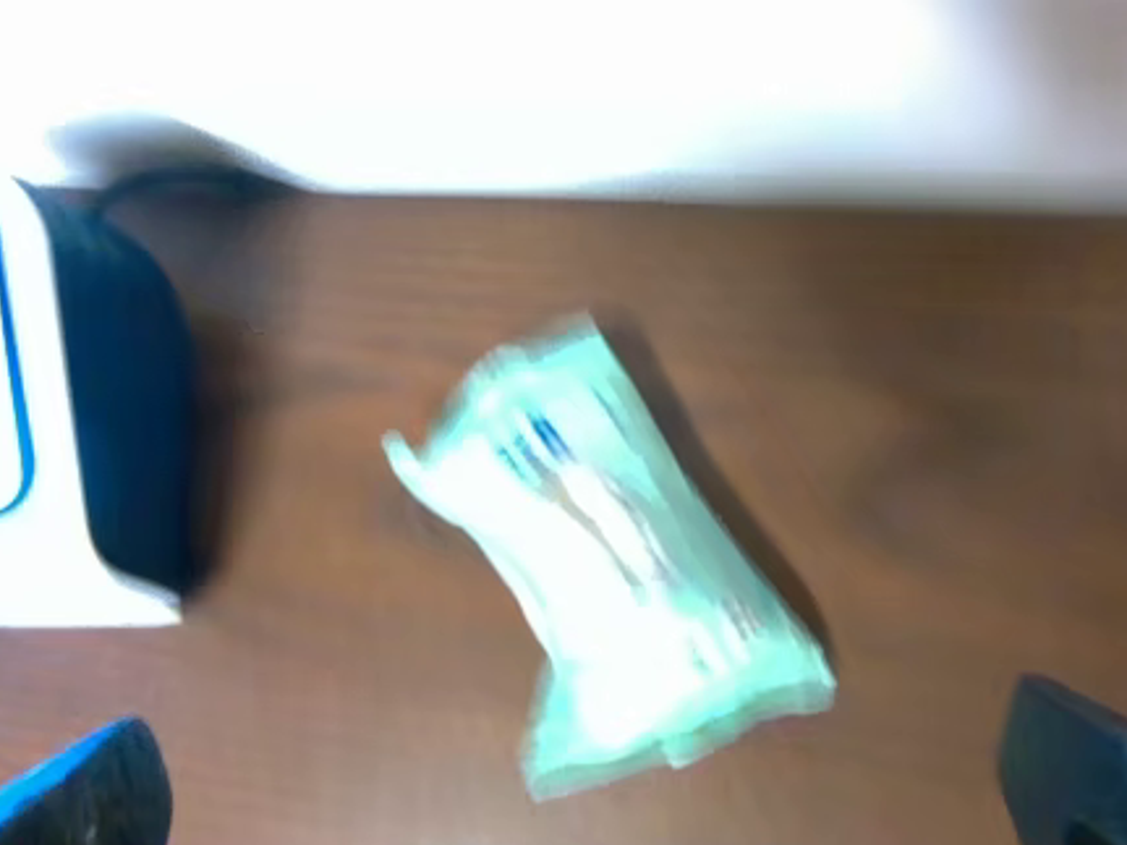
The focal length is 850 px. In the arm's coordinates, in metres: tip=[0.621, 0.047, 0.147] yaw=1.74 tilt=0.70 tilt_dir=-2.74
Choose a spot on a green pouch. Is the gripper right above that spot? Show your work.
Green pouch: pixel (686, 657)
Where the gripper would land: (661, 722)
Error right in the picture ≈ 0.007 m
Error up in the picture ≈ 0.017 m
Picture right, in the arm's axes = (cos(yaw), sin(yaw)) = (cos(1.74), sin(1.74)) = (-0.168, 0.986)
Picture up, in the arm's axes = (-sin(yaw), cos(yaw)) = (-0.986, -0.168)
Move = error right × picture right + error up × picture up = 0.007 × (-0.168, 0.986) + 0.017 × (-0.986, -0.168) = (-0.018, 0.004) m
Target = tip + move = (0.621, 0.047) + (-0.018, 0.004) = (0.603, 0.051) m
Length of the move = √((-0.018)² + 0.004²) = 0.018 m
Lined up (within 0.02 m)? 0.018 < 0.02, so yes
